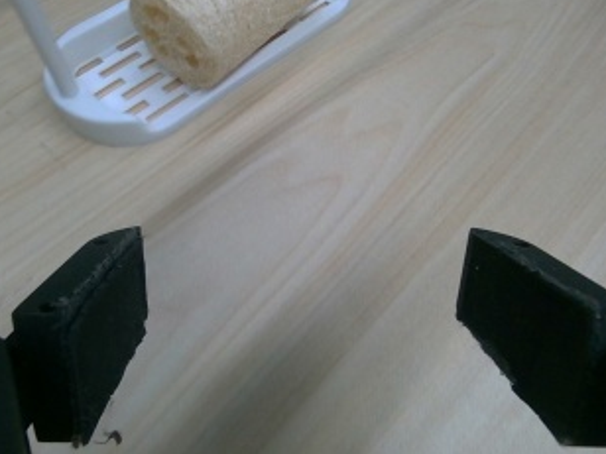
camera range to point (394, 223): 6.8 in.
point (506, 333)-point (372, 83) closer to camera: Point (506, 333).
measured depth of point (170, 419): 5.2 in.
closer to camera (point (105, 301) vs point (437, 156)): Point (105, 301).
point (577, 205) depth: 7.3 in.
3D dist point (372, 83) to point (170, 419): 6.5 in.
